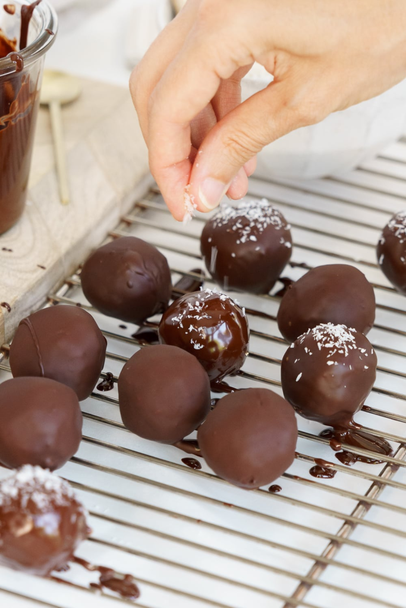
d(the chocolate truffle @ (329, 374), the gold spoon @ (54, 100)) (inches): 8.4
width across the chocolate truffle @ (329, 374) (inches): 1.2
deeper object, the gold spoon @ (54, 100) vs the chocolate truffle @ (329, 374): gold spoon
